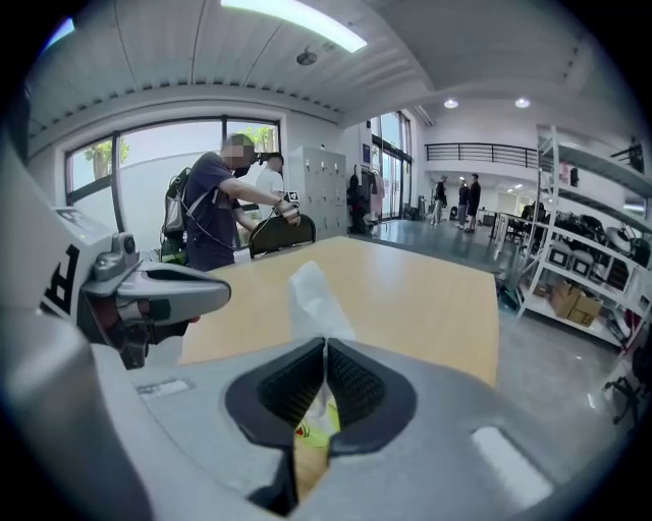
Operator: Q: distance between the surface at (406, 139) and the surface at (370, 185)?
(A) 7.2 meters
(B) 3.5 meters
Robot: B
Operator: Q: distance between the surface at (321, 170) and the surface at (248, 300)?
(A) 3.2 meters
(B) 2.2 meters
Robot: B
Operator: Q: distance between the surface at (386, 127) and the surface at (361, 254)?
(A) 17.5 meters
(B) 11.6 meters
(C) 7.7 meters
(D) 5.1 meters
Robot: D
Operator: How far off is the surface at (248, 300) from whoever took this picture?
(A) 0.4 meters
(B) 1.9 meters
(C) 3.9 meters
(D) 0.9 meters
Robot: A
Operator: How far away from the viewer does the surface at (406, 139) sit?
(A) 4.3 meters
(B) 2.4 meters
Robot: A
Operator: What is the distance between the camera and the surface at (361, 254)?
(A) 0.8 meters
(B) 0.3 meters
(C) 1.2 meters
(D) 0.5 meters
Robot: A
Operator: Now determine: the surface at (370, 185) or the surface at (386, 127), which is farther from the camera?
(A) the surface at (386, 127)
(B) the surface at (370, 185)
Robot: A
